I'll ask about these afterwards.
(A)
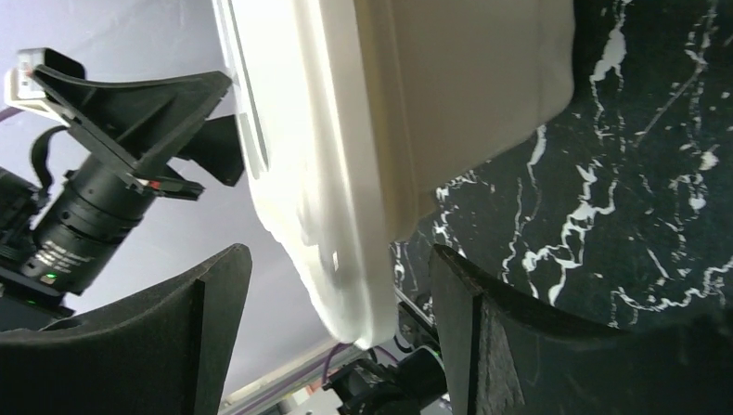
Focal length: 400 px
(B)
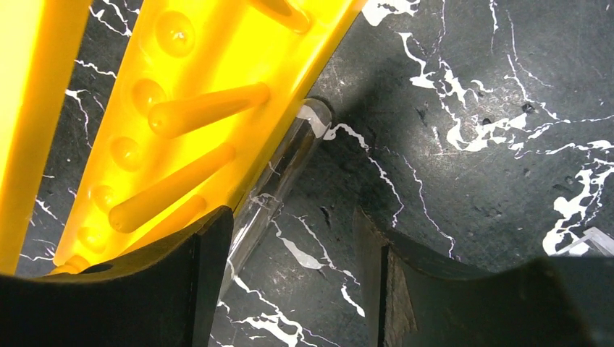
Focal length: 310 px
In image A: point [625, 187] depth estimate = 228 mm.
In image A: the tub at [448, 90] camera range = 163 mm.
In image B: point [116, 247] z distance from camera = 174 mm.
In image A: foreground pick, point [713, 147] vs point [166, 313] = Point [166, 313].
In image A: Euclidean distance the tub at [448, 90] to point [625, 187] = 135 mm.
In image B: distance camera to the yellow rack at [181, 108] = 71 mm.
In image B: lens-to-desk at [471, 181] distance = 141 mm.
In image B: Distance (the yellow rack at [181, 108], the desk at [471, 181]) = 126 mm.
